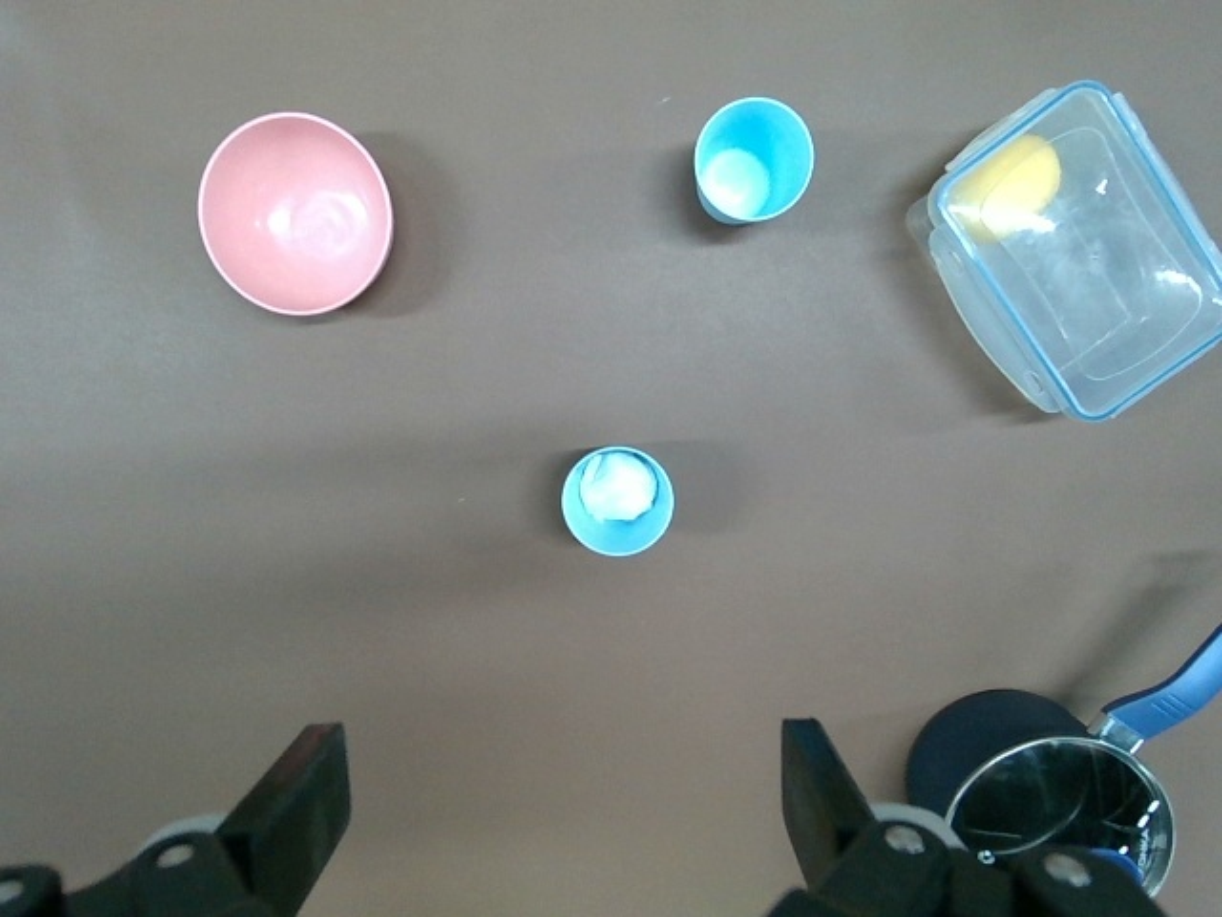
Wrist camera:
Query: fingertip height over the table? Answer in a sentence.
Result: The tips are 42.2 cm up.
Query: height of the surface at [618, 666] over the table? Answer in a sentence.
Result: Its height is 0.0 cm.
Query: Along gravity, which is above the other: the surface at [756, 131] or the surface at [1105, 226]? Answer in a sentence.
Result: It's the surface at [1105, 226].
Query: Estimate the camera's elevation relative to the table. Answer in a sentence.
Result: The camera is at 57.4 cm.
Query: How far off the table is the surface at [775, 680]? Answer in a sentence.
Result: Its height is 0.0 cm.
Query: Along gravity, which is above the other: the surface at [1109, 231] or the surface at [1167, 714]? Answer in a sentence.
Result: It's the surface at [1167, 714].
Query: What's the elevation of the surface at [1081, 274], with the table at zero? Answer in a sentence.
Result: It's 5.3 cm up.
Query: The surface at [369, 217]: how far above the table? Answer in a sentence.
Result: Its height is 1.7 cm.
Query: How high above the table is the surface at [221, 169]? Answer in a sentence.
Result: Its height is 5.0 cm.
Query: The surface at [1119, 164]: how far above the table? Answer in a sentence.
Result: Its height is 5.7 cm.
